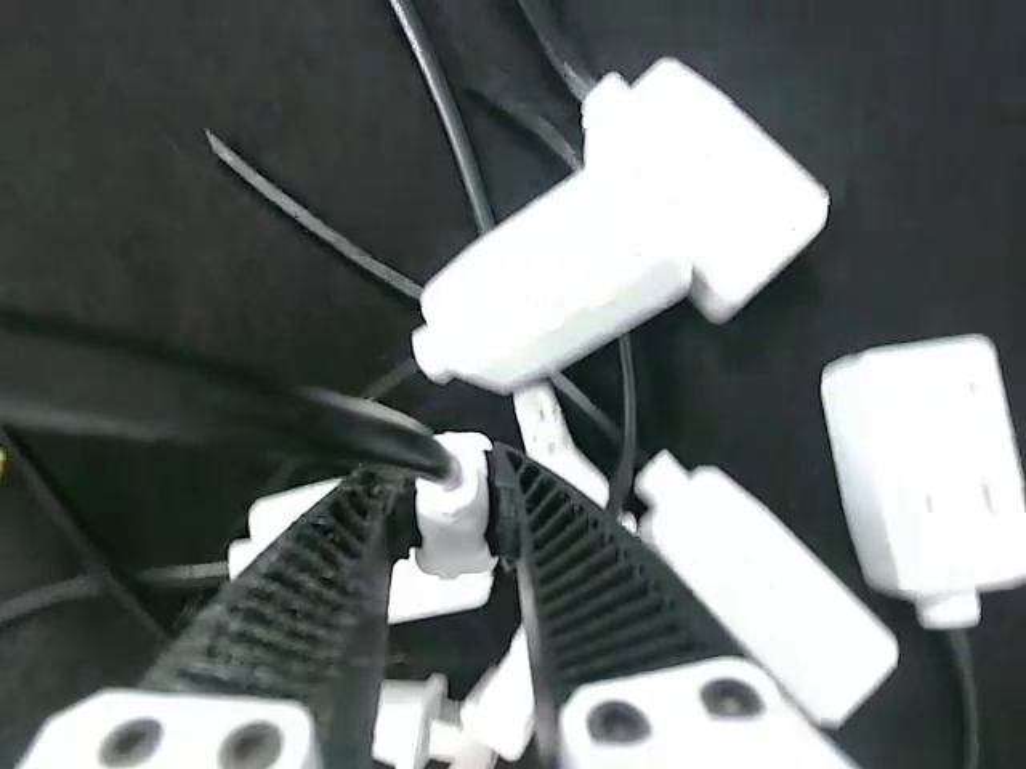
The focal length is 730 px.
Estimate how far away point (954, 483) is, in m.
0.145
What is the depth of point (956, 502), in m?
0.145
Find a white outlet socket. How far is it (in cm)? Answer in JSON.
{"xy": [927, 457], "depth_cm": 14.6}
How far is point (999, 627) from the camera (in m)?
0.159
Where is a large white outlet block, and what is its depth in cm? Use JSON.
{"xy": [616, 266], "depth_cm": 13.3}
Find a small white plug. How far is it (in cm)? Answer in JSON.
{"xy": [454, 521], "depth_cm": 11.9}
